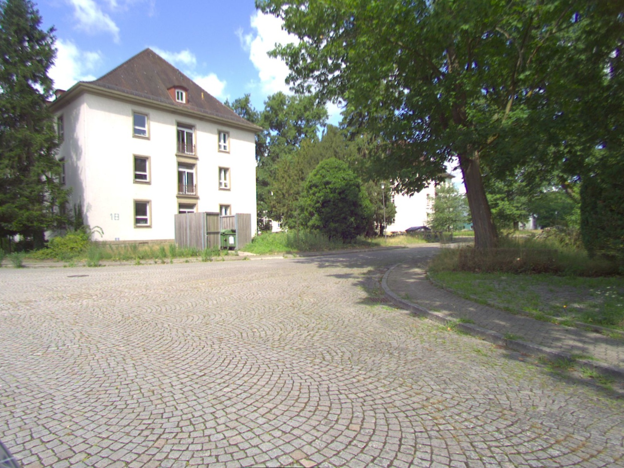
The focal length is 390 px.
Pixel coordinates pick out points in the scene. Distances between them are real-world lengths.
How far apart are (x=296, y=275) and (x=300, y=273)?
55cm

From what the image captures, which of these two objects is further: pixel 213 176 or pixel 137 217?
pixel 213 176

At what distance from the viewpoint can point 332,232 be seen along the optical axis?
30.1 metres

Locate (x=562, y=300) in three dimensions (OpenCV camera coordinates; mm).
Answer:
(4667, 1211, 7640)

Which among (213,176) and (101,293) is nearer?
(101,293)

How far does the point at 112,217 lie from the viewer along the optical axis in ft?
93.7

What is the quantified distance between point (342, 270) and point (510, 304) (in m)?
8.40

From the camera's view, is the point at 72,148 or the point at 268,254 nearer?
the point at 268,254

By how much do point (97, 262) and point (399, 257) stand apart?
1666cm

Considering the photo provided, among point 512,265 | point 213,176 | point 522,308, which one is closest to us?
point 522,308

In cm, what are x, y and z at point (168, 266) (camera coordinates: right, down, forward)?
(-677, 151, 1793)

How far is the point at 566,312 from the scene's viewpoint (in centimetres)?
653

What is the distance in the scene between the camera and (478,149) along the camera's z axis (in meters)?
12.9

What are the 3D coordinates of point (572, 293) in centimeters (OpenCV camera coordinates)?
(529, 118, 834)

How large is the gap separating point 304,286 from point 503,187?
34.5 ft

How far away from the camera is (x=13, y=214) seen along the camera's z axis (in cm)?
2301

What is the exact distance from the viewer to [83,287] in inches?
431

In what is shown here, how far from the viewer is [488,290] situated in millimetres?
8661

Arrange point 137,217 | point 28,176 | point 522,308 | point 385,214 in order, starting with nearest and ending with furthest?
point 522,308 → point 28,176 → point 137,217 → point 385,214

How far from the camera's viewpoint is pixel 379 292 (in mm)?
10134

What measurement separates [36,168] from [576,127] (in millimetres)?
28615

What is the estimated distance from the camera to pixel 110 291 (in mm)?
10232

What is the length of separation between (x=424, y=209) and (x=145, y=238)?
55.0m
